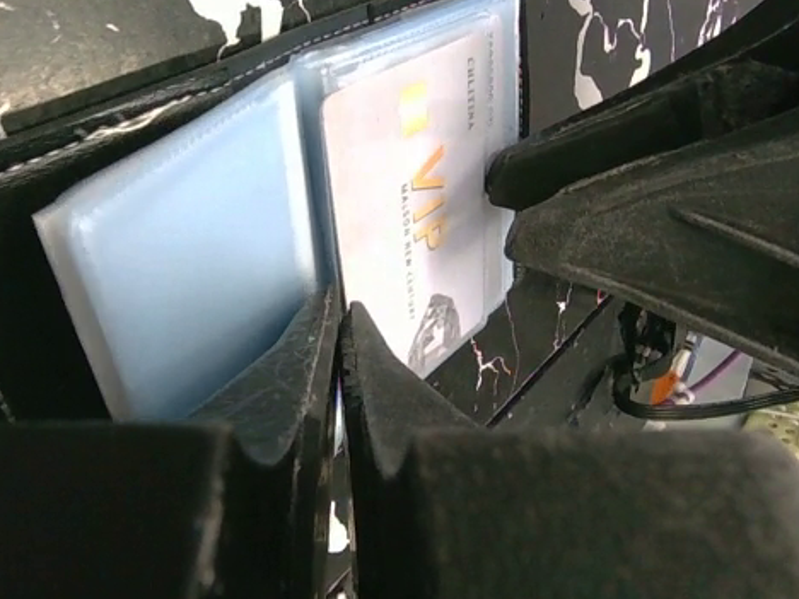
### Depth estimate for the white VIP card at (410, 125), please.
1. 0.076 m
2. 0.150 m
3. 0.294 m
2

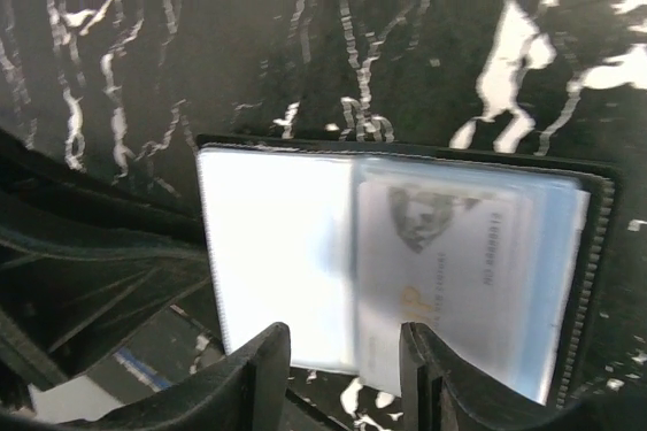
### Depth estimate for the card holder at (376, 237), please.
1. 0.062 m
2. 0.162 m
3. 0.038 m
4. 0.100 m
2

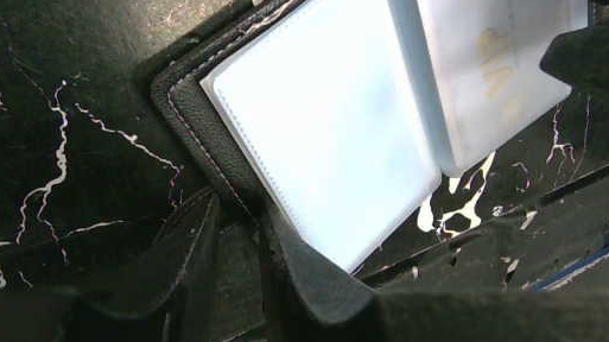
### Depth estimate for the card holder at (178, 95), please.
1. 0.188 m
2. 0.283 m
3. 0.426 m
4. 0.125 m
4

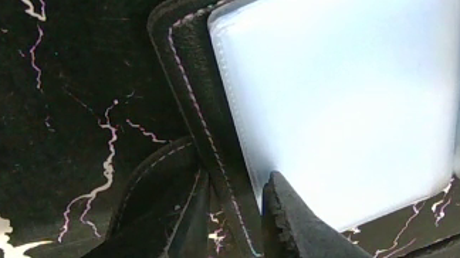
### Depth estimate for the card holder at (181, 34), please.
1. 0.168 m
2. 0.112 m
2

